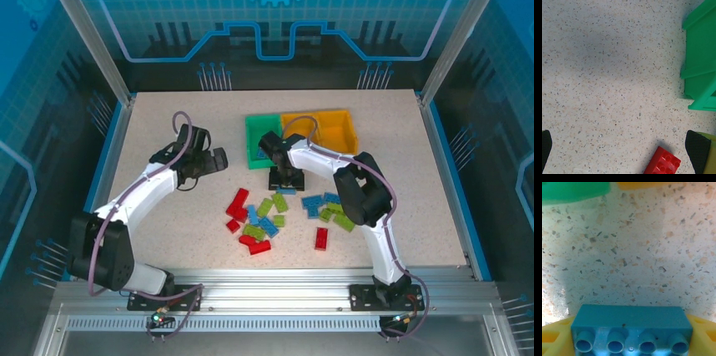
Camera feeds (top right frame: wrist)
how far should the hand go to the side and up or down to be in front of the red brick seen at (662,161)
I need it in mm. Roughly is fine. Reply in plain English.
Needs 64 mm to the right and 114 mm down to point at the red brick seen at (662,161).
How far must I push the gripper forward so the fingertips line up with the red brick seen at (662,161)? I need it in mm. Roughly is fine. Reply in plain English.
It's 65 mm.
